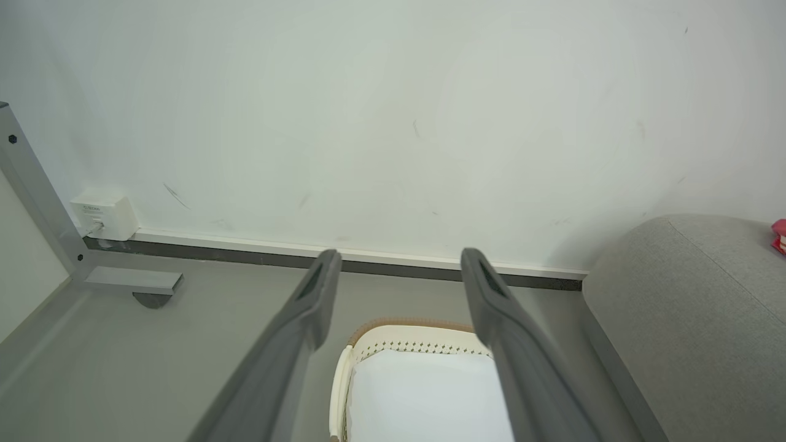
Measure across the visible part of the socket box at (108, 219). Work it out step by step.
Real size ~ 11.7 cm
Opposite edges: (93, 189), (119, 240)
Size in the image = sqrt((119 - 93)**2 + (240 - 189)**2) = 57 px
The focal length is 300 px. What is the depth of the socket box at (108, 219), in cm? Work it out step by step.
Depth = focal length * real size / size in the image = 300 * 11.7 / 57 = 61.6 cm
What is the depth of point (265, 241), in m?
0.704
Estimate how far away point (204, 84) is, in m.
0.501
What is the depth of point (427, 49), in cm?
48.0
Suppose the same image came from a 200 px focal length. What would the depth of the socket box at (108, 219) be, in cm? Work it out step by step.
Depth = focal length * real size / size in the image = 200 * 11.7 / 57 = 41.1 cm
